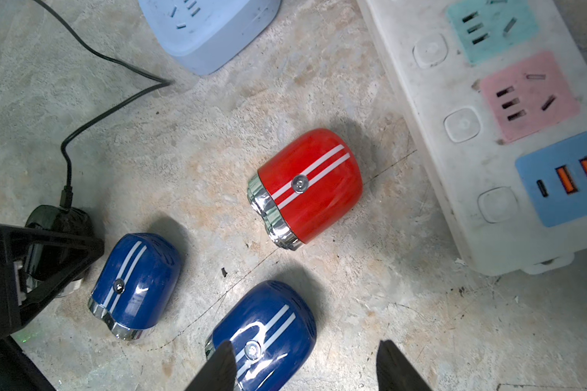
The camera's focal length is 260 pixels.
gripper lateral delta to the blue shaver at (273,340) (inches) ... 0.7 left
the blue shaver at (273,340) ahead of fingertips along the tool axis (inches) ... 1.8
